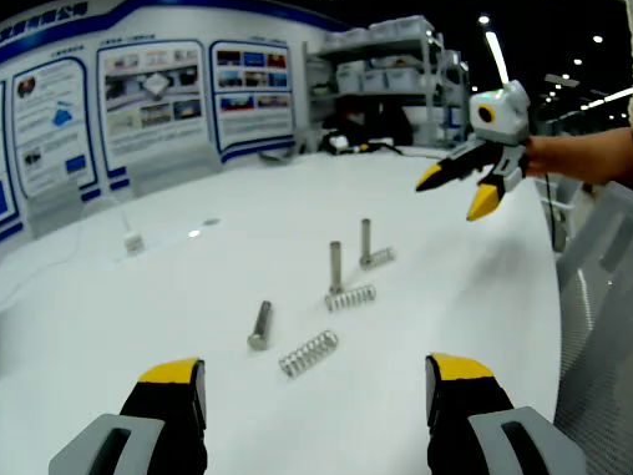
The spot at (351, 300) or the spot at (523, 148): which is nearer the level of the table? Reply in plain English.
The one that's lower is the spot at (351, 300).
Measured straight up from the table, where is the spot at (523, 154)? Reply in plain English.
Measured up from the table, the spot at (523, 154) is at 15.1 centimetres.
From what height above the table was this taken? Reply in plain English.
The lens's height over the table is 17.4 centimetres.
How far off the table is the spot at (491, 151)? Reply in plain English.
The spot at (491, 151) is 14.6 centimetres above the table.
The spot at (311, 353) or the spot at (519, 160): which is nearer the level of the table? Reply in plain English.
Of the spot at (311, 353) and the spot at (519, 160), the spot at (311, 353) is lower.
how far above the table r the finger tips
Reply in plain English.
To bring its tips level with the table, the hand must descend 7.3 centimetres.
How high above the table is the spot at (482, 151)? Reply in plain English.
Relative to the table, the height of the spot at (482, 151) is 14.4 centimetres.
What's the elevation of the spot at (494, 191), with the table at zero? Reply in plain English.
The spot at (494, 191) is 11.0 centimetres above the table.
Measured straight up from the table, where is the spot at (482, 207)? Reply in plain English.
Measured up from the table, the spot at (482, 207) is at 9.5 centimetres.
